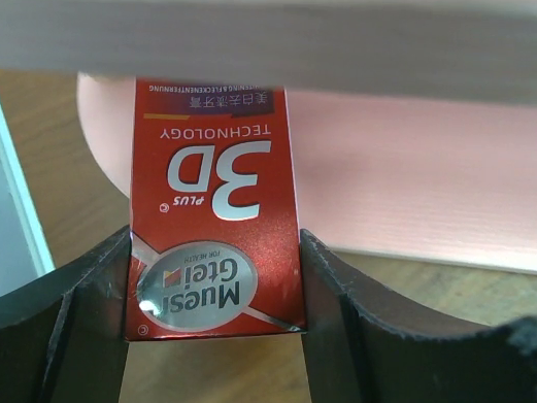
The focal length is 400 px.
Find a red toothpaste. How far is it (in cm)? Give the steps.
Pixel: (214, 270)
Endpoints: (131, 209), (295, 209)
Span in pixels = 295 - 131 = 164 px
Real span: about 5.4 cm
Distance = focal length * real span / span in pixels = 400 * 5.4 / 164 = 13.2 cm
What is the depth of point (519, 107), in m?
0.20
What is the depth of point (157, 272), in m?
0.12
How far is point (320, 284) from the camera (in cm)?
10.0
